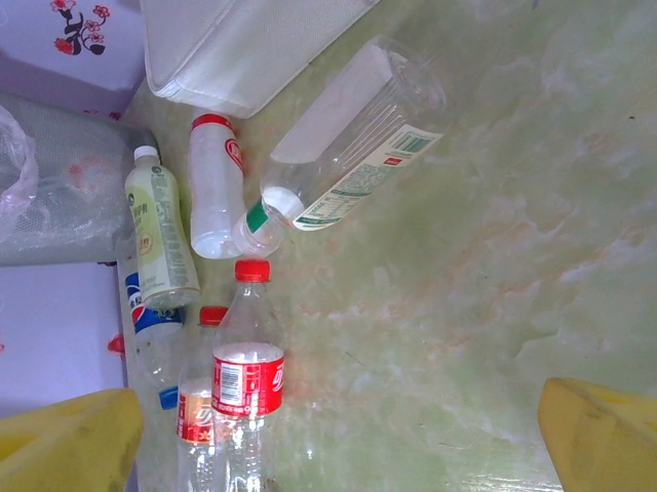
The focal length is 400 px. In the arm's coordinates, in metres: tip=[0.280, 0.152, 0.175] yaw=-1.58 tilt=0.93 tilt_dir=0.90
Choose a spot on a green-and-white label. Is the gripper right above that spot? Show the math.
Green-and-white label: at (409, 142)
Spot straight below the gripper: (570, 328)
Offset right in the picture ≈ -0.063 m
Offset up in the picture ≈ 0.105 m
Picture right, in the arm's axes = (cos(yaw), sin(yaw)) = (cos(-1.58), sin(-1.58)) = (-0.009, -1.000)
Picture up, in the arm's axes = (-sin(yaw), cos(yaw)) = (1.000, -0.009)
Move = offset right × picture right + offset up × picture up = -0.063 × (-0.009, -1.000) + 0.105 × (1.000, -0.009) = (0.106, 0.062) m
Target = tip + move = (0.280, 0.152) + (0.106, 0.062) = (0.386, 0.214) m
Distance to move = √(0.106² + 0.062²) = 0.123 m
Lined up (within 0.02 m)? 0.123 ≥ 0.02, so no
